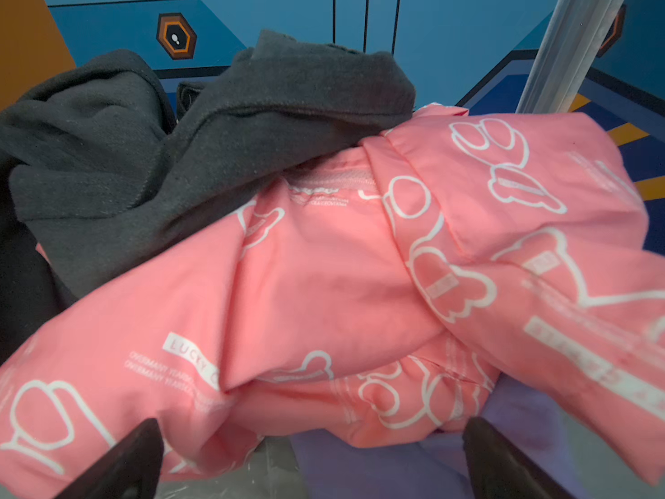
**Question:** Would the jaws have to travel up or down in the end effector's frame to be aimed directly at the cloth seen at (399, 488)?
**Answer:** down

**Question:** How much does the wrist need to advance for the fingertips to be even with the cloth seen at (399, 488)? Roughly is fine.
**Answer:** 21 millimeters

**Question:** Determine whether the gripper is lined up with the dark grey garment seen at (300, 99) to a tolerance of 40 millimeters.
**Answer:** no

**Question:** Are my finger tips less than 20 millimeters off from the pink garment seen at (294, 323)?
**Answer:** no

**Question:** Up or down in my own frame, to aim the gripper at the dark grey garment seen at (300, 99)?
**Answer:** up

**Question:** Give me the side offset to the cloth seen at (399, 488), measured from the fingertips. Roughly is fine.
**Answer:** right: 43 millimeters

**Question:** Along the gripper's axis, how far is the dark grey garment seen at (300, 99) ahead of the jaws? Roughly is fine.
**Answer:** 76 millimeters

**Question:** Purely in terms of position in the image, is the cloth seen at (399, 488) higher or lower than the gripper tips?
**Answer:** lower

